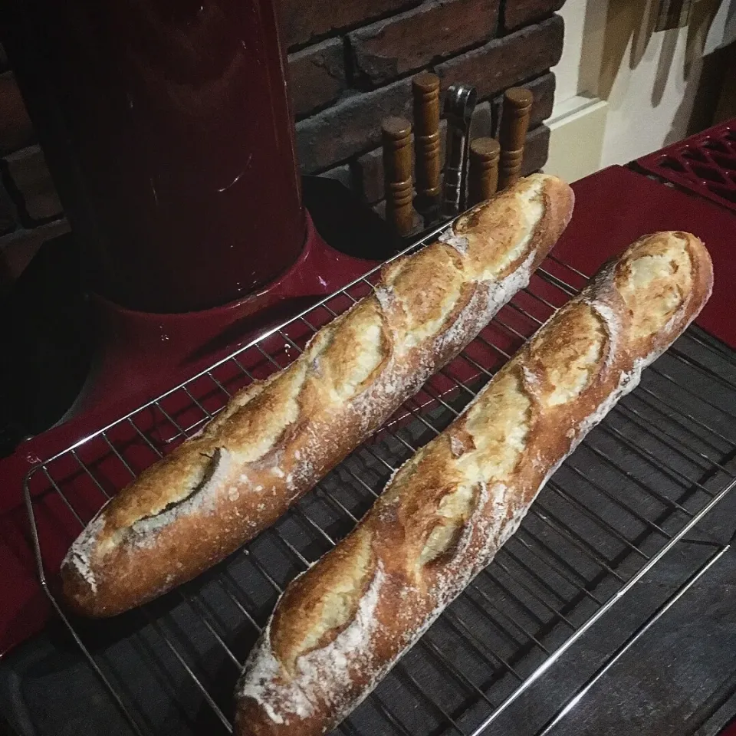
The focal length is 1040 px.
<question>the baguette at (x=310, y=405) how wide</question>
<answer>5.4 centimeters.</answer>
<question>Range to the baguette at (x=310, y=405)?</question>
<answer>53.8 centimeters.</answer>
